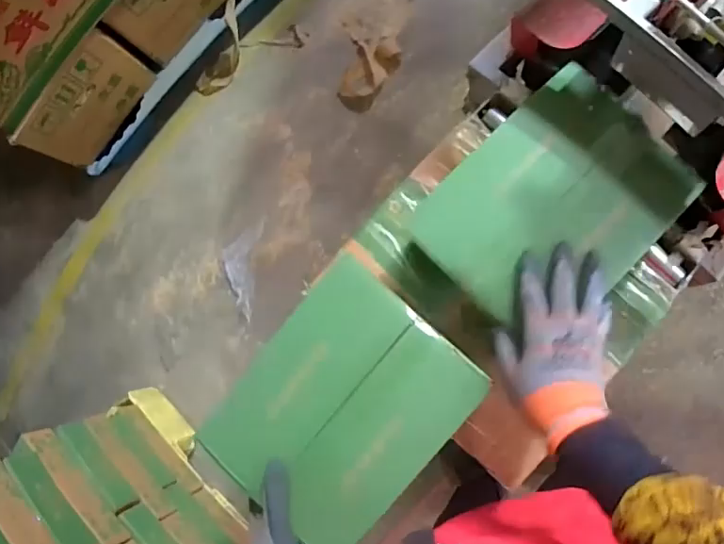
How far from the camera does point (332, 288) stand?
579 mm

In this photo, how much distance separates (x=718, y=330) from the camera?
1.229 meters

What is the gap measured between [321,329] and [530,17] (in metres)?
0.404

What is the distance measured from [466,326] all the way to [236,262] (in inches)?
37.13

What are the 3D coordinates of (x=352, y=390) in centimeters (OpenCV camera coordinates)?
(-1.2, 11.1, 54.9)

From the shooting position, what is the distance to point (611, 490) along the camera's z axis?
39.9 centimetres

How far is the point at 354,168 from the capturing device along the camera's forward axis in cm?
139.5

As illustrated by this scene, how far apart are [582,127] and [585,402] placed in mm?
273

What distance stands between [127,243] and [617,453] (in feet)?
4.653

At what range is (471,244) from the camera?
0.547m

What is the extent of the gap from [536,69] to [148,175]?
119.9 centimetres

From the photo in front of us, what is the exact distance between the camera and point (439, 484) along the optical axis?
130.0cm

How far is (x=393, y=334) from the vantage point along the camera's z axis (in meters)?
0.552

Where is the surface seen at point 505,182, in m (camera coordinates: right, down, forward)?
(0.136, -0.087, 0.544)

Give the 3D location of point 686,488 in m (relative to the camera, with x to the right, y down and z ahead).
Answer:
(0.228, 0.160, 0.352)

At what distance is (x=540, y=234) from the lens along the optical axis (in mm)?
527

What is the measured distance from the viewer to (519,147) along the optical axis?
55.0 cm
